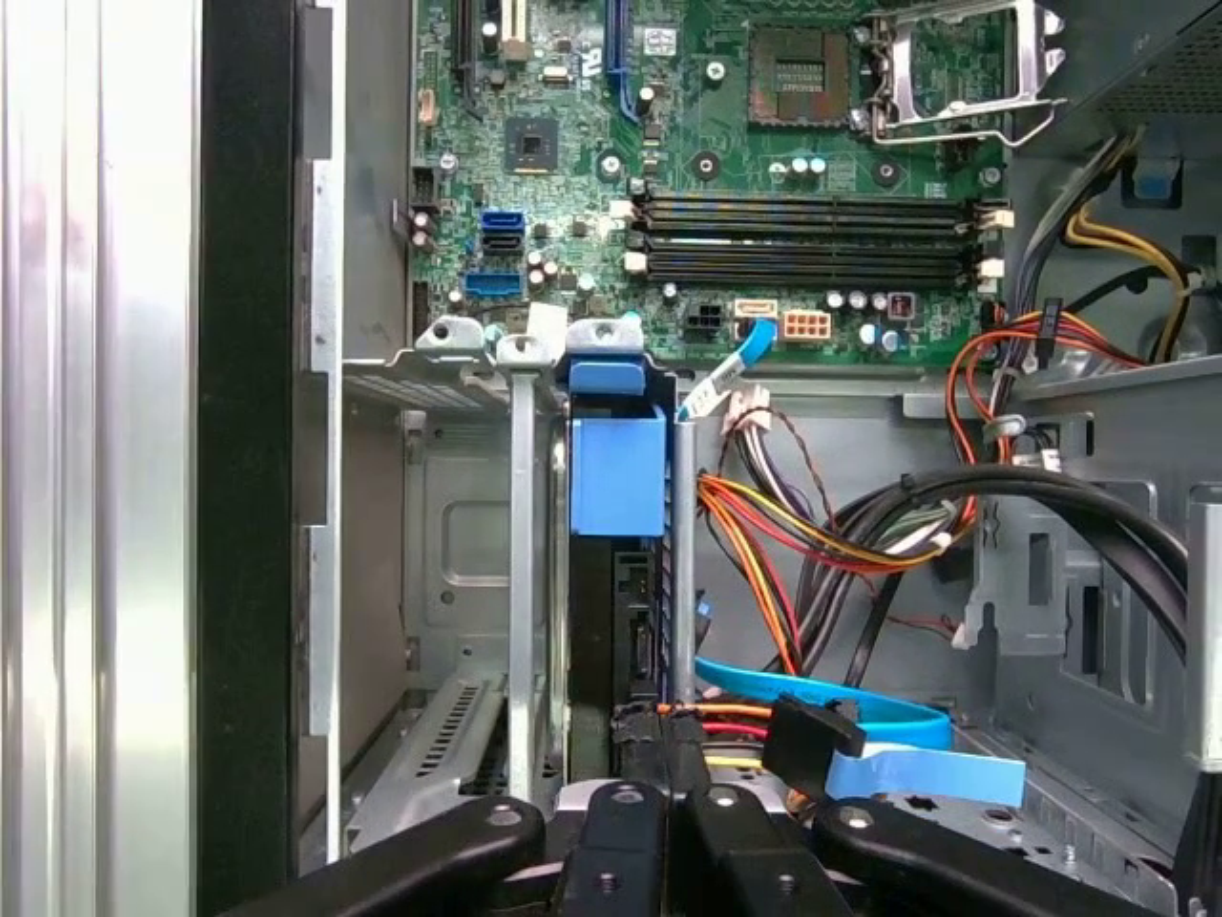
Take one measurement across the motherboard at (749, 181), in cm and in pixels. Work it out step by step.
Physical size ~ 24.2 cm
Edge pixels: (413, 179), (1003, 184)
Size in pixels = sqrt((1003 - 413)**2 + (184 - 179)**2) = 590 px
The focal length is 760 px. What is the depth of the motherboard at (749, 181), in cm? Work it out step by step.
Distance from the camera = focal length * physical size / size in pixels = 760 * 24.2 / 590 = 31.2 cm
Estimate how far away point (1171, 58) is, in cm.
24.5
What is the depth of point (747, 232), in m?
0.303
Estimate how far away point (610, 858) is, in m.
0.092
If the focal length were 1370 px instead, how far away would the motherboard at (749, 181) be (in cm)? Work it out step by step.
Distance from the camera = focal length * physical size / size in pixels = 1370 * 24.2 / 590 = 56.2 cm
